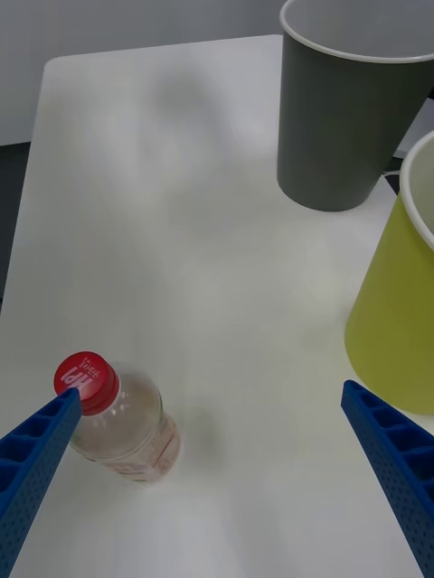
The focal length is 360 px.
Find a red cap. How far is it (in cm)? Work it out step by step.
Location: (97, 386)
Edges: (62, 362), (112, 401)
Span in pixels = √((112 - 62)² + (401 - 362)²) = 63 px
Real span ≈ 3.6 cm
Distance from the camera = focal length · real span / span in pixels = 360 · 3.6 / 63 = 20.6 cm
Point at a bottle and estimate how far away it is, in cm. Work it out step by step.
Location: (127, 424)
Edges: (94, 459), (136, 373)
Span in pixels = √((136 - 94)² + (459 - 373)²) = 96 px
Real span ≈ 6.0 cm
Distance from the camera = focal length · real span / span in pixels = 360 · 6.0 / 96 = 22.5 cm
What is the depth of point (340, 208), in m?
0.55
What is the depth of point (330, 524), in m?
0.33
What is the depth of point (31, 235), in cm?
52.8
